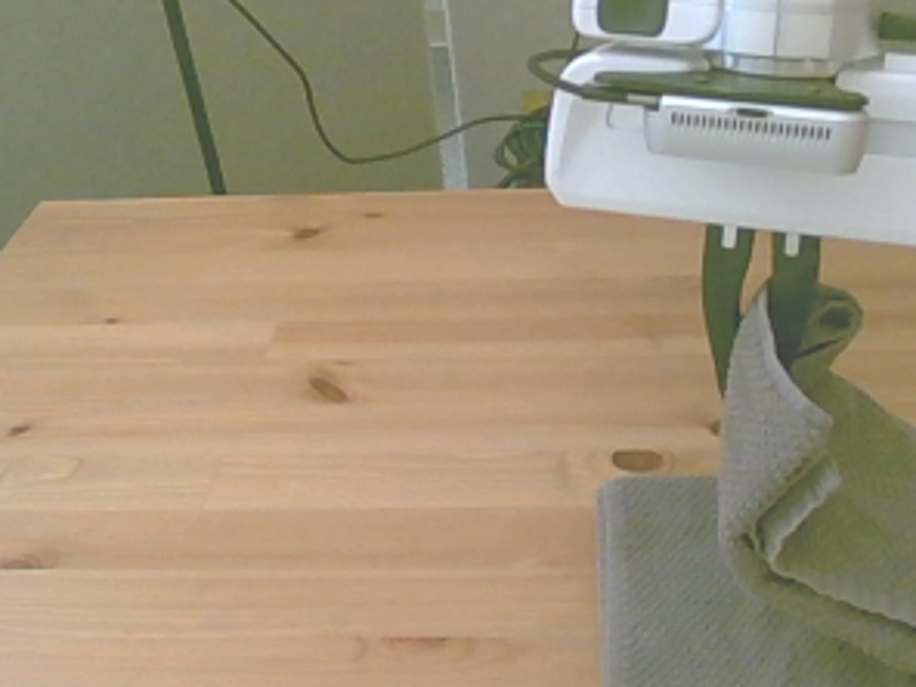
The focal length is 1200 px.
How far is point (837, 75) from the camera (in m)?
0.501
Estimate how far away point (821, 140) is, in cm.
51.1
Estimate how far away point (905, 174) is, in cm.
50.6
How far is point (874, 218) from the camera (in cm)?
51.4
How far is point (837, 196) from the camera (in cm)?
51.6
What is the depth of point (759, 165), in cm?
52.2
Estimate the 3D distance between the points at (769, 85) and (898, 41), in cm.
6.0
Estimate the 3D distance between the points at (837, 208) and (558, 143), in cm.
12.7
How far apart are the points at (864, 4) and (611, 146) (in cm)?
12.6
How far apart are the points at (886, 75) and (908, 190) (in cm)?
4.9
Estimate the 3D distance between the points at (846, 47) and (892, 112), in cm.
3.8
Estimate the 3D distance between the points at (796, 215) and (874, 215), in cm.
3.3
